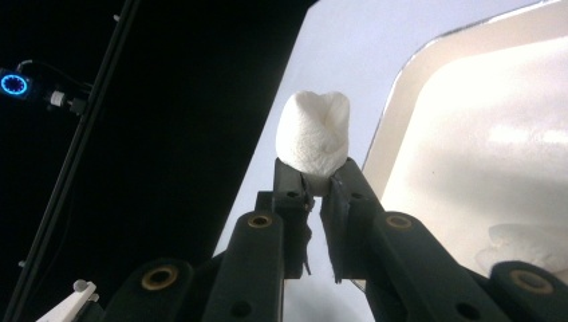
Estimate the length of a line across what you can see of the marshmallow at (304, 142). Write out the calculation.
True span ≈ 2.6 cm
Edge pixels: (276, 142), (347, 144)
Span in the image = sqrt((347 - 276)^2 + (144 - 142)^2) = 71 px
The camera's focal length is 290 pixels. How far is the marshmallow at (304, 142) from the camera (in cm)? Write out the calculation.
Depth = focal length * true span / span in the image = 290 * 2.6 / 71 = 10.6 cm
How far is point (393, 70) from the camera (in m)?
0.227
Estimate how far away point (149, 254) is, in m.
1.031
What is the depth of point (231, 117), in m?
1.070
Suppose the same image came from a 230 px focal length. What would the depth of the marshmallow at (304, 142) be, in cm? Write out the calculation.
Depth = focal length * true span / span in the image = 230 * 2.6 / 71 = 8.4 cm
